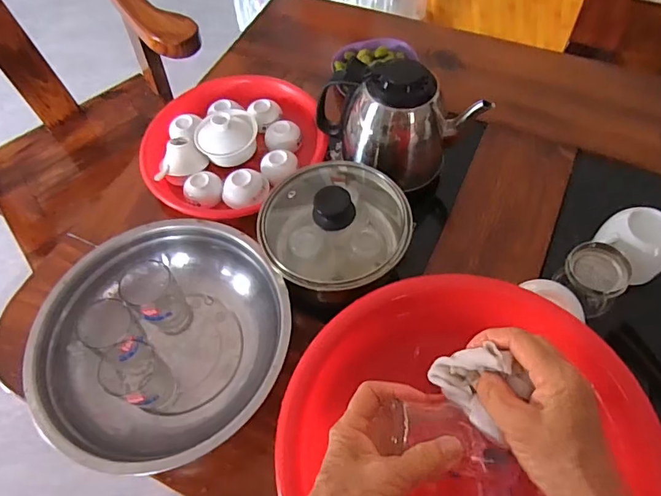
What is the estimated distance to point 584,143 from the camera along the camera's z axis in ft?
2.17

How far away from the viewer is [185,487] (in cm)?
47.1

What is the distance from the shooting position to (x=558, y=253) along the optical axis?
0.58 m

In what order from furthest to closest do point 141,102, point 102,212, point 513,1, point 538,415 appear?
point 513,1, point 141,102, point 102,212, point 538,415

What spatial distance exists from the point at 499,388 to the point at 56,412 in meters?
0.41

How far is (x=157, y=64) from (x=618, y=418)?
1.18 m

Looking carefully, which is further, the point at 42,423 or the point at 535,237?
the point at 535,237

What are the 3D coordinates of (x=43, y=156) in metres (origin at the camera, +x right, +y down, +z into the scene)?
(-0.710, -0.226, 1.194)

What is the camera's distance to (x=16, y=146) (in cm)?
122.8

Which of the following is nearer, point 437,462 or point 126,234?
point 437,462

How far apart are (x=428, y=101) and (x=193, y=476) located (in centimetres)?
46.5

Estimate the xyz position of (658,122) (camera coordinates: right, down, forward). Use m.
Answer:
(0.464, -0.178, 0.682)

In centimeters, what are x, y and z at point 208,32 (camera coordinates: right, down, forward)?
(-45.2, -79.9, 178.7)

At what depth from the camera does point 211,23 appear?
6.086 ft

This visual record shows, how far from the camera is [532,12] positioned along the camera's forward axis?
1512mm

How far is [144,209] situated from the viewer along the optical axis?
674 millimetres

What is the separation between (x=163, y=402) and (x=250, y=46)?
589 millimetres

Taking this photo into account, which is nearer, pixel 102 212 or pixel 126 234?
pixel 126 234

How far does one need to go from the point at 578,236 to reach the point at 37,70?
1.25 m

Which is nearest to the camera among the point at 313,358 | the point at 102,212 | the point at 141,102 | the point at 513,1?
the point at 313,358

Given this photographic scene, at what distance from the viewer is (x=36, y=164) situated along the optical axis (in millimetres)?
1175

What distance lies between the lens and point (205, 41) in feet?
5.66

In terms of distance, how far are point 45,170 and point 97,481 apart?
2.492 feet
